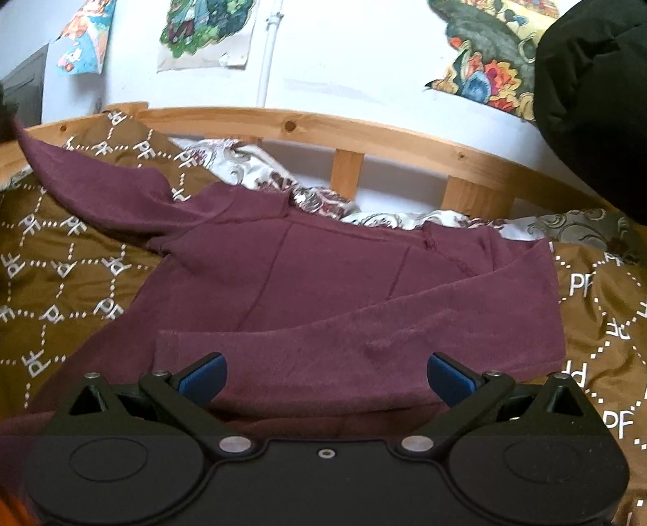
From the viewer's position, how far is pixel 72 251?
28.7 centimetres

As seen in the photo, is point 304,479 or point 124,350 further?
point 124,350

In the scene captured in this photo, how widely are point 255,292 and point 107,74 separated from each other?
80.5cm

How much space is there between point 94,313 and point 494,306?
0.39 meters

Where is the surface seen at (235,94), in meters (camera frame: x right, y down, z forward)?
(-0.176, -0.339, 0.543)

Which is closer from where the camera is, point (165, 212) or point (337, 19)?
point (165, 212)

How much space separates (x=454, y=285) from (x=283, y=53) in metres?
0.51

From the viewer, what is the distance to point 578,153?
0.21m

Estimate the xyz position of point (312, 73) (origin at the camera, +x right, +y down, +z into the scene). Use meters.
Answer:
(-0.020, -0.348, 0.494)

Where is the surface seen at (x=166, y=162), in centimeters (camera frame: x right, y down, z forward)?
(-24.2, -15.8, 42.1)

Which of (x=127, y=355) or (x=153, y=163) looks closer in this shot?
(x=127, y=355)

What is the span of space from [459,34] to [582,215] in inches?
14.07

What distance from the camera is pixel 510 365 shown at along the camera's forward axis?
20.7cm

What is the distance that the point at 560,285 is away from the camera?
25.1cm

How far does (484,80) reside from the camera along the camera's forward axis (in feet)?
1.36

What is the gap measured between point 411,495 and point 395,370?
0.20m

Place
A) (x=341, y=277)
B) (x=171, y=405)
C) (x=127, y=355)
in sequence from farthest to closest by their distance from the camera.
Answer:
1. (x=341, y=277)
2. (x=127, y=355)
3. (x=171, y=405)

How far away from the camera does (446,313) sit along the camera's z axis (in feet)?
0.83

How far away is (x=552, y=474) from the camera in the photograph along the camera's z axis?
35 mm

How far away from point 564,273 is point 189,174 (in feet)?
1.69

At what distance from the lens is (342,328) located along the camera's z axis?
258 mm

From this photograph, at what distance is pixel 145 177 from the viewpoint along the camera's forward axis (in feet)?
1.28

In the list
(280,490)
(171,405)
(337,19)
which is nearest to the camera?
(280,490)
